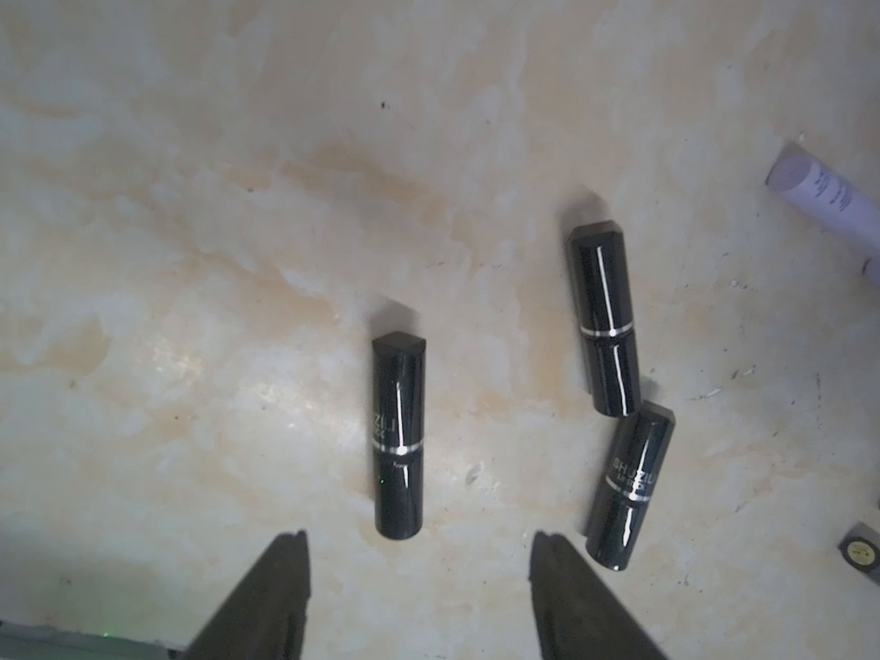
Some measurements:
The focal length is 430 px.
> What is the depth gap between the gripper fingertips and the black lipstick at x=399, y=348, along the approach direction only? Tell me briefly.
The axial distance from the jaws to the black lipstick at x=399, y=348 is 6.7cm.
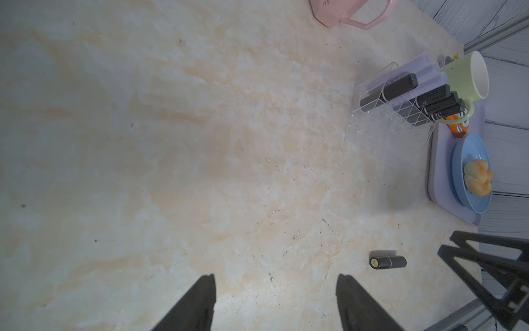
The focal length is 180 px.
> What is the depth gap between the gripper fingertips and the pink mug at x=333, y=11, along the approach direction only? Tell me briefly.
The axial distance from the jaws to the pink mug at x=333, y=11 is 28.4cm.
